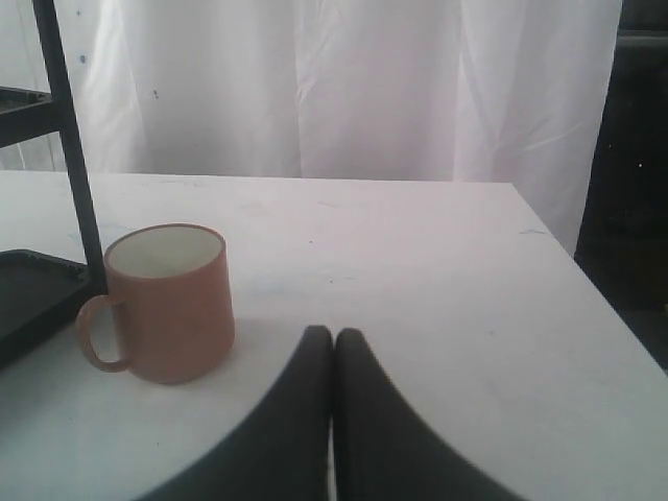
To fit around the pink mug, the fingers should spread 0.10 meters.
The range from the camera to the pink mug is 0.33 meters.
